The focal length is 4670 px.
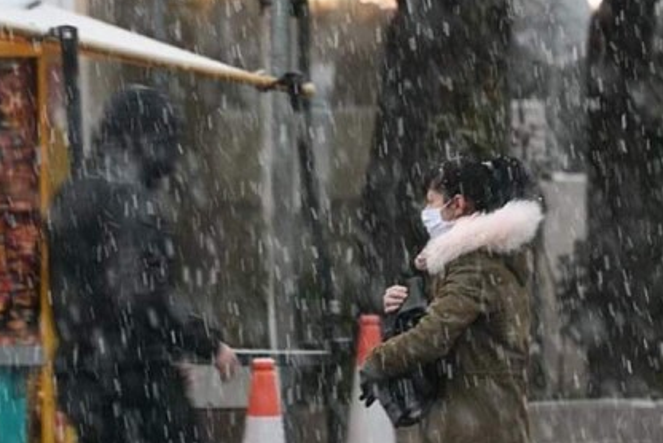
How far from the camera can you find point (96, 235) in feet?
49.4

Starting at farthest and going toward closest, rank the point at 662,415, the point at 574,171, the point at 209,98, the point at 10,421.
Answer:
the point at 574,171 > the point at 209,98 > the point at 662,415 > the point at 10,421

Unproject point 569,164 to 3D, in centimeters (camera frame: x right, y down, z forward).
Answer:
(252, -60, 4935)

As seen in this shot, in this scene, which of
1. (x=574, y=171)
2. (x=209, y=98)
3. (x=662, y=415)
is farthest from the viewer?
(x=574, y=171)

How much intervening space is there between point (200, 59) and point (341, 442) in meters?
1.77

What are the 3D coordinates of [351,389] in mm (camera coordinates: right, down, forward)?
(85, 714, 19835)

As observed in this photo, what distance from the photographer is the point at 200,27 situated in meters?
30.5

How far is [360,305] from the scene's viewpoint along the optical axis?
28167 millimetres

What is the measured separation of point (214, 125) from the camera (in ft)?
104

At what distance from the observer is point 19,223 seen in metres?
18.8

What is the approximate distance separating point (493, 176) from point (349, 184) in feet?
65.3

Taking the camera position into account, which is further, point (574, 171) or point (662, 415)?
point (574, 171)

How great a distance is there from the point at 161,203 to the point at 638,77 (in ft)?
57.0

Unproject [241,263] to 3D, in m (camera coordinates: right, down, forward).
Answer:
(-0.60, 0.28, 31.06)

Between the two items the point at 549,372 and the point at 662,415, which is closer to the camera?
the point at 662,415

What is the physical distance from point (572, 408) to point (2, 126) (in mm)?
5896

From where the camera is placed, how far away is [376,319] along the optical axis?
1918cm

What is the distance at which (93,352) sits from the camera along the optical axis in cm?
1508

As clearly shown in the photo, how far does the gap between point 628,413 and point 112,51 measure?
778 cm

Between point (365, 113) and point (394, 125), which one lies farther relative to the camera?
point (365, 113)

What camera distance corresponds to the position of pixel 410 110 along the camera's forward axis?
2895 cm

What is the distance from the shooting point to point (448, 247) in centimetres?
1453

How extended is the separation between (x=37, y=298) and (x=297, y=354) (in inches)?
45.1
